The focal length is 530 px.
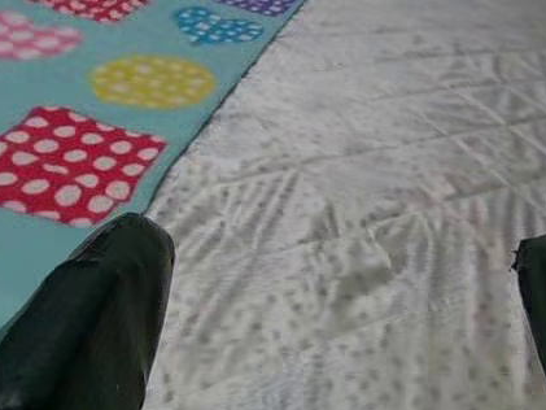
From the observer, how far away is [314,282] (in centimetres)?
39.3

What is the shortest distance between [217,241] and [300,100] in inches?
10.04

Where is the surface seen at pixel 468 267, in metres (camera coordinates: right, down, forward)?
(0.161, 0.052, 0.424)

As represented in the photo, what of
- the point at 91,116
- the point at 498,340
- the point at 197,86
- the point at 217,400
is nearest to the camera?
the point at 217,400

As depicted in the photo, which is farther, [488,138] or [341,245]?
[488,138]

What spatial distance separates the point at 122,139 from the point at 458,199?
1.051ft

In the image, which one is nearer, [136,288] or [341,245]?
[136,288]

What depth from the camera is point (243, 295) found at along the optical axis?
14.83 inches

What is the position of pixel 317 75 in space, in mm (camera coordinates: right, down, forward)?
(55, -161, 665)

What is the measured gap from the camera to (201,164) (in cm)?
49.0

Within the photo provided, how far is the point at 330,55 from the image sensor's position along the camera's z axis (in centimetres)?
71.9

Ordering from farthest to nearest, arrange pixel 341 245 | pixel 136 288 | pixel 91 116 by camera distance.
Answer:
1. pixel 91 116
2. pixel 341 245
3. pixel 136 288

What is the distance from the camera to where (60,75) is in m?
0.57

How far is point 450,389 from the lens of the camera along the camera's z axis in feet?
1.09

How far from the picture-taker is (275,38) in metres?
0.73

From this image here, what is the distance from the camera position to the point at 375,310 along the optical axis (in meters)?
0.38

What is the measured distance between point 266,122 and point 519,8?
735mm

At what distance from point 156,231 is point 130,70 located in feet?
1.77

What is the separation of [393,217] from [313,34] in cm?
39.8

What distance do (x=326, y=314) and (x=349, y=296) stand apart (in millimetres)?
26

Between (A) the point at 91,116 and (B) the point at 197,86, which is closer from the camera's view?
(A) the point at 91,116

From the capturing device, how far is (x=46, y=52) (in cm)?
60.3

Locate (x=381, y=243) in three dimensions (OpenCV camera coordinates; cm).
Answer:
(9.1, 3.2, 43.5)
